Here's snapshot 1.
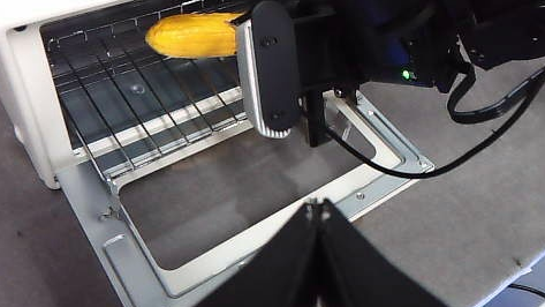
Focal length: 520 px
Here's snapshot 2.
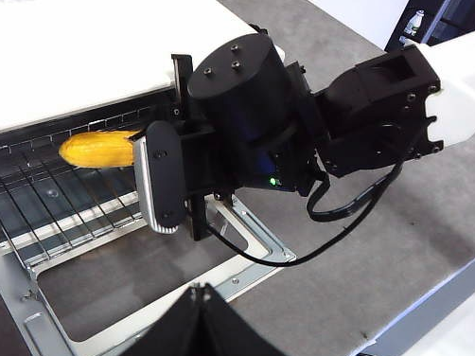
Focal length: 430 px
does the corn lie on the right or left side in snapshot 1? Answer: left
